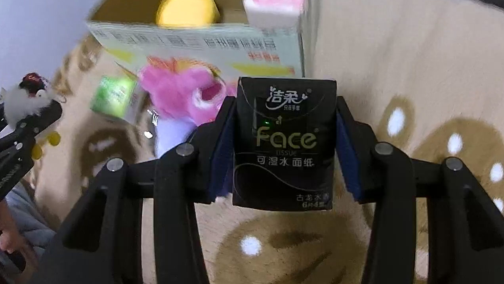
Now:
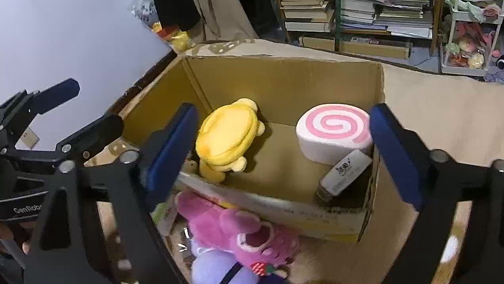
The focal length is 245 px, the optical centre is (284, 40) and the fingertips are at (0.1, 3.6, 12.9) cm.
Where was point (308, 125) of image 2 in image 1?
out of view
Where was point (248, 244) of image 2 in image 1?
[203, 100]
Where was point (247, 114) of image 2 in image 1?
out of view
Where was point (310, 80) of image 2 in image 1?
out of view
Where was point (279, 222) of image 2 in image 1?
[229, 80]
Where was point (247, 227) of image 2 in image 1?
[201, 80]
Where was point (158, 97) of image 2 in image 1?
out of view
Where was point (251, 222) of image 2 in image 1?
[205, 76]
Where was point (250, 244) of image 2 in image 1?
[205, 99]
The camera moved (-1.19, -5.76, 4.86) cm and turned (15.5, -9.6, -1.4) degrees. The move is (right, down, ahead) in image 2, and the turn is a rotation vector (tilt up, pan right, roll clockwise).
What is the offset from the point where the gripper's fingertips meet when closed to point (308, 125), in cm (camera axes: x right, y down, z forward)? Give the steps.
Match in image 1: out of view, so can't triangulate
Depth by eye ≈ 23.6 cm
Right of the camera ≈ 2.5 cm
Down from the camera ≈ 8.6 cm
Offset = (right, down, depth) − fingertips = (2.5, 8.6, 23.6) − (0.1, 3.6, 12.9) = (2.4, 5.0, 10.7) cm
Is that point where the fingertips would close? no
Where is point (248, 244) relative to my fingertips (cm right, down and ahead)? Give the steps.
Match in image 1: (203, 100)
Lens distortion: too large to triangulate
Depth by eye ≈ 14.3 cm
Right of the camera ≈ -2.8 cm
Down from the camera ≈ 16.3 cm
Offset = (right, down, depth) − fingertips = (-2.8, 16.3, 14.3) − (0.1, 3.6, 12.9) = (-2.9, 12.7, 1.4) cm
Is that point where the fingertips would close? no
